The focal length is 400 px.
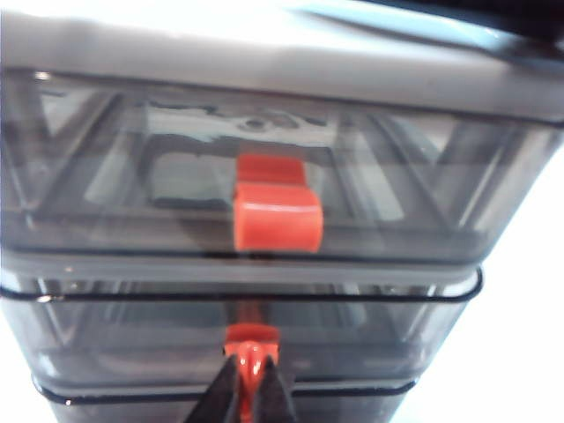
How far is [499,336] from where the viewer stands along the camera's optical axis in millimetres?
230

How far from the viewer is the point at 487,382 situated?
0.669 feet

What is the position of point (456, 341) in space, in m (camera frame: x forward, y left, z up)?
(0.223, -0.093, -0.072)

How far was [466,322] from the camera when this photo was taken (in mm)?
236

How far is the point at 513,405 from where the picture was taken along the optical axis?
19.5cm

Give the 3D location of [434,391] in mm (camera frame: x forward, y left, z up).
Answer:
(196, -71, -87)

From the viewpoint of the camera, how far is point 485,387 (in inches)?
7.92

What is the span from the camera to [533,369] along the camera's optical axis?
8.42 inches

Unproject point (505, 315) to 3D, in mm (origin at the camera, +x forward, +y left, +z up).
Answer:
(245, -131, -63)

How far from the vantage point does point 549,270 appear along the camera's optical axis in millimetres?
288

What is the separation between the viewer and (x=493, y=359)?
0.711ft

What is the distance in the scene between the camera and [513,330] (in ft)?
0.774
